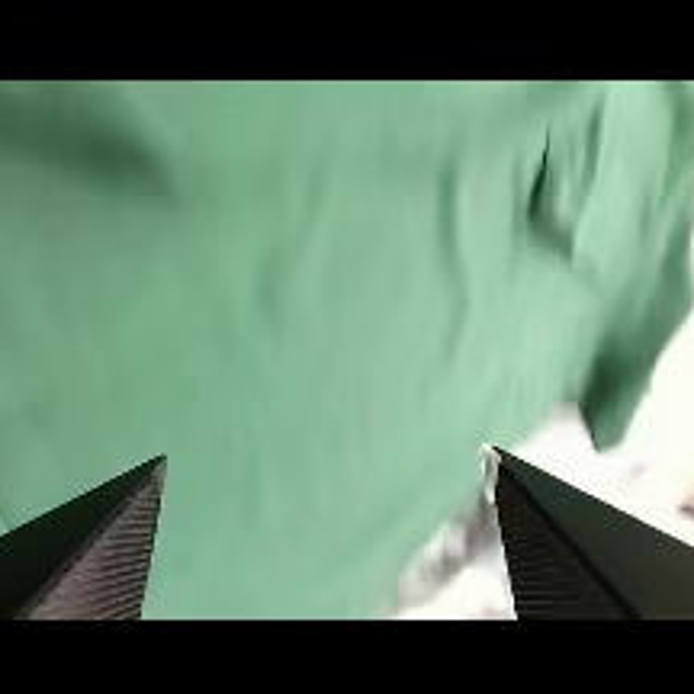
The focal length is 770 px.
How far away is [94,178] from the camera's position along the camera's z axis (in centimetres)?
23.4

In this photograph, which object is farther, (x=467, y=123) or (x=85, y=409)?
(x=467, y=123)

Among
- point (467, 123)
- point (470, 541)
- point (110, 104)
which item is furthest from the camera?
point (470, 541)

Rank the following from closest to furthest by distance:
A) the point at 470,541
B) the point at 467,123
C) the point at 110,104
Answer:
the point at 110,104, the point at 467,123, the point at 470,541

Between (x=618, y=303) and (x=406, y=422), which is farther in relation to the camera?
(x=618, y=303)

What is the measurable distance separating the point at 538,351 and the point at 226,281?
11.65 inches

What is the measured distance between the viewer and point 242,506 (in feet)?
1.11

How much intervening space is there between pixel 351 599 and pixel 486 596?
0.690 feet

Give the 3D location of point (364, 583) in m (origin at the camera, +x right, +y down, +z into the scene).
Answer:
(0.010, 0.138, 0.449)

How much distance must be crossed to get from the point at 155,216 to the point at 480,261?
0.22 meters

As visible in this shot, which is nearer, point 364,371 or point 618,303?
point 364,371

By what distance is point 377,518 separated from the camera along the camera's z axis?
1.431ft

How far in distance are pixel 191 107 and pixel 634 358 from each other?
523 millimetres

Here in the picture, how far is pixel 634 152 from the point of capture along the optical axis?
0.53 m

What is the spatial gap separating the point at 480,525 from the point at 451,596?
57mm

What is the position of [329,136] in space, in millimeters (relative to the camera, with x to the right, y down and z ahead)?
(-7, -83, 305)

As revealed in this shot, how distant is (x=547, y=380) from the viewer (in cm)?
55.6

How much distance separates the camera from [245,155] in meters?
0.28

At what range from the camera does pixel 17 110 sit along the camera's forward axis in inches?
8.27

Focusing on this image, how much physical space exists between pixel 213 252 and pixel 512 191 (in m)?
0.21

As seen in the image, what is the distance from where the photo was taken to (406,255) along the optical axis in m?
0.37

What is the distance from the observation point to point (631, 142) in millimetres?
523

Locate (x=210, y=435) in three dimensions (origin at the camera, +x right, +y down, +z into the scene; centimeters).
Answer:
(-5.5, 3.6, 30.9)
